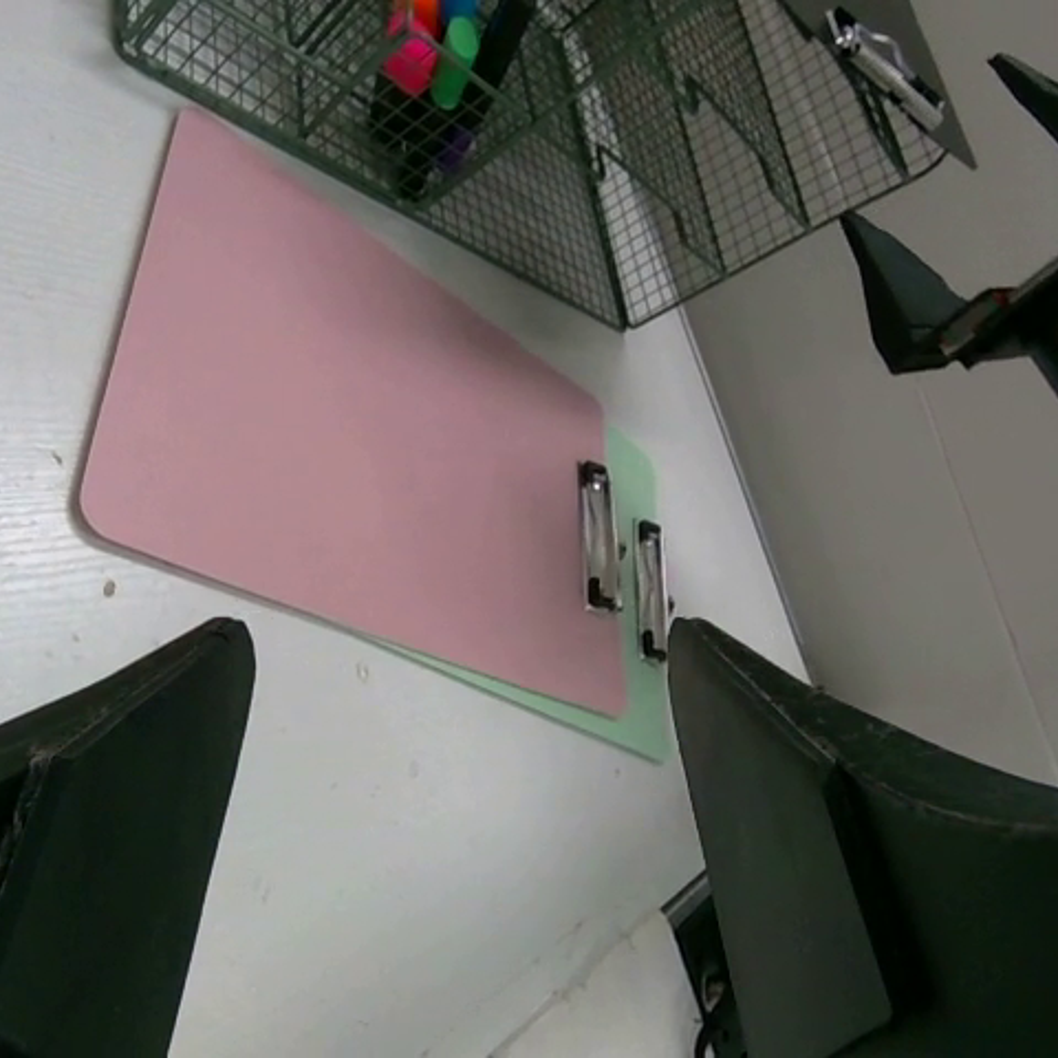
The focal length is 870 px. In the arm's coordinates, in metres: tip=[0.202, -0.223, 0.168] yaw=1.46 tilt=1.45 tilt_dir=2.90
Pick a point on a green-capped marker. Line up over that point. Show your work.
Green-capped marker: at (463, 42)
Where the gripper would land: (57, 792)
Error right in the image ≈ 0.065 m
Error up in the image ≈ 0.331 m
Image right, in the arm's axes = (cos(yaw), sin(yaw)) = (cos(1.46), sin(1.46)) = (0.111, 0.994)
Image up, in the arm's axes = (-sin(yaw), cos(yaw)) = (-0.994, 0.111)
Move = error right × image right + error up × image up = 0.065 × (0.111, 0.994) + 0.331 × (-0.994, 0.111) = (-0.322, 0.101) m
New position = tip + move = (0.202, -0.223) + (-0.322, 0.101) = (-0.120, -0.122) m
Length of the move = √((-0.322)² + 0.101²) = 0.337 m
Lined up before moving (within 0.02 m)? 0.337 ≥ 0.02, so no
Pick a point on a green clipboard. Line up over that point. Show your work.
Green clipboard: at (644, 728)
Where the gripper would land: (57, 792)
Error right in the image ≈ 0.315 m
Error up in the image ≈ 0.087 m
Image right, in the arm's axes = (cos(yaw), sin(yaw)) = (cos(1.46), sin(1.46)) = (0.111, 0.994)
Image up, in the arm's axes = (-sin(yaw), cos(yaw)) = (-0.994, 0.111)
Move = error right × image right + error up × image up = 0.315 × (0.111, 0.994) + 0.087 × (-0.994, 0.111) = (-0.052, 0.323) m
New position = tip + move = (0.202, -0.223) + (-0.052, 0.323) = (0.150, 0.100) m
Length of the move = √((-0.052)² + 0.323²) = 0.327 m
Lined up before moving (within 0.02 m)? 0.327 ≥ 0.02, so no
